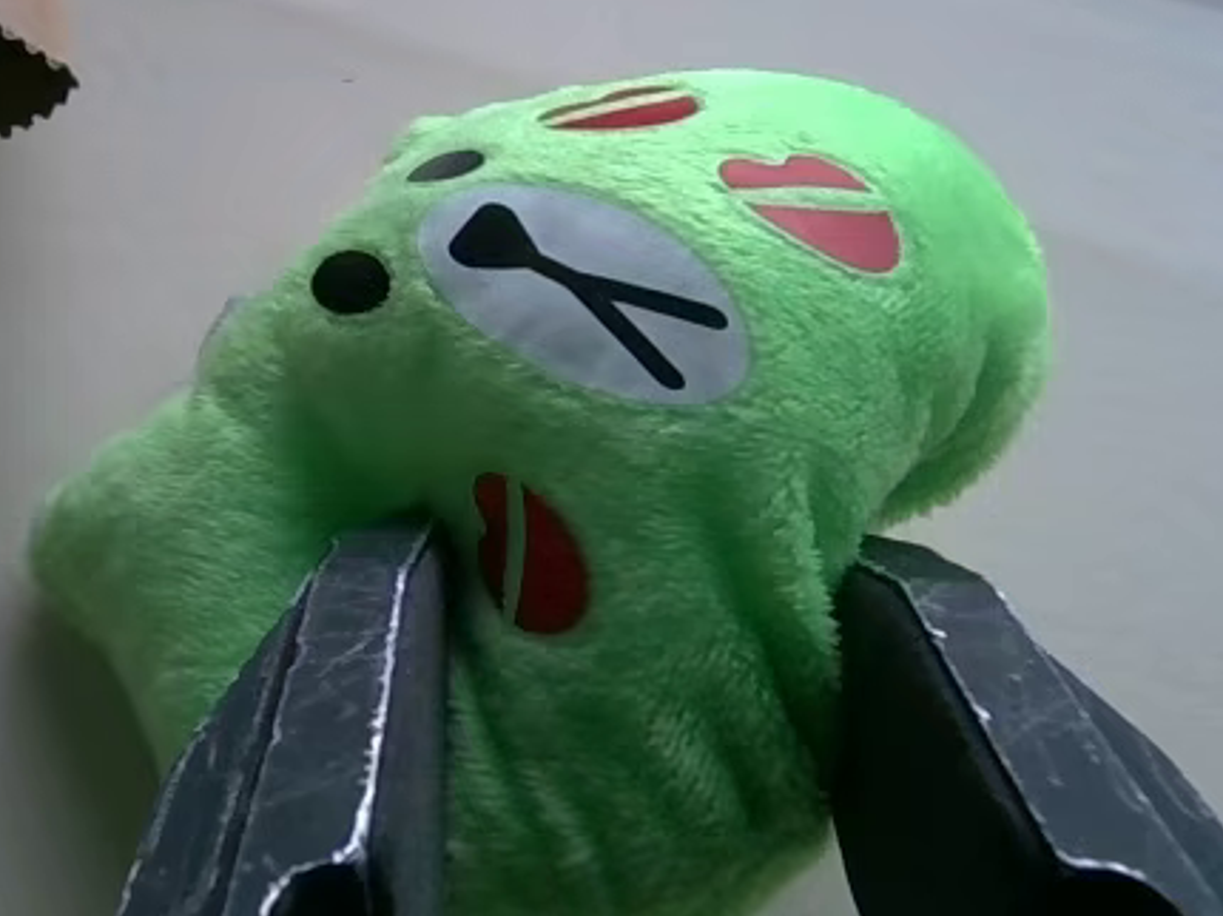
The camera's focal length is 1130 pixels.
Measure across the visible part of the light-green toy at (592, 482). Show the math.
Physical span: about 5.8 cm
Edges: (334, 232), (835, 716)
Span in the image = sqrt((835 - 334)^2 + (716 - 232)^2) = 697 px
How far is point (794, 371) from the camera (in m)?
0.08
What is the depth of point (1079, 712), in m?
0.07
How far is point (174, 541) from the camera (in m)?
0.10
